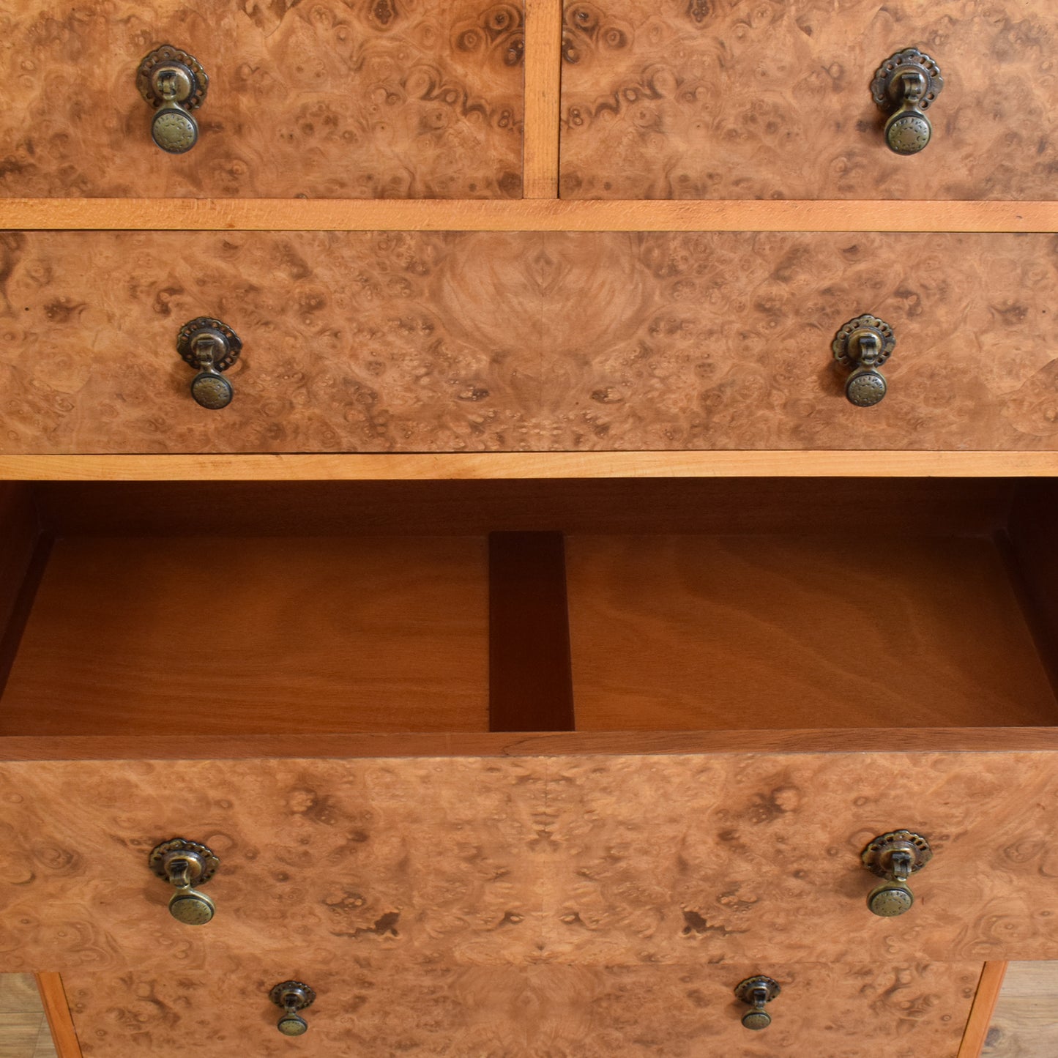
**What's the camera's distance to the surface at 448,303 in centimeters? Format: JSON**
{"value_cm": 108.8}

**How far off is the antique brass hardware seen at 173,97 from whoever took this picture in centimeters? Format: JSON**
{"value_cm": 100.0}

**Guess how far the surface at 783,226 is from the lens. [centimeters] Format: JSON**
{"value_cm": 106.8}

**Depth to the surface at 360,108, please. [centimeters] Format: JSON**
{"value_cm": 102.3}

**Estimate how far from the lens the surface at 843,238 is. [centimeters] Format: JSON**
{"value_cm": 107.8}

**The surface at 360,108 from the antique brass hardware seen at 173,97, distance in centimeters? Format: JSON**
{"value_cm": 11.1}

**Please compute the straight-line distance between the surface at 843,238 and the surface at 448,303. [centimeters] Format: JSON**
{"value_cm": 25.6}

